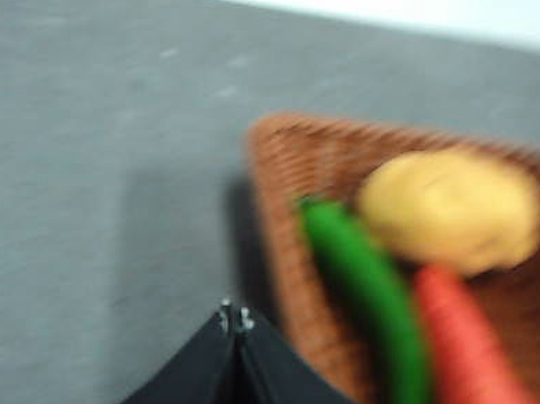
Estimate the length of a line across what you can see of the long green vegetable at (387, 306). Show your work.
Real size ≈ 2.7 cm
Endpoints: (354, 321), (410, 297)
Apparent size = √((410 - 354)² + (321 - 297)²) = 61 px
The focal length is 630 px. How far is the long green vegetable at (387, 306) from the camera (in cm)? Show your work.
Depth = focal length × real size / apparent size = 630 × 2.7 / 61 = 27.9 cm
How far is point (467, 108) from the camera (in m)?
0.62
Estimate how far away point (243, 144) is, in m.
0.46
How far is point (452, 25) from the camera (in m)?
0.80
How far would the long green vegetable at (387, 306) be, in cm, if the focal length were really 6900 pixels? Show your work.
Depth = focal length × real size / apparent size = 6900 × 2.7 / 61 = 305.4 cm
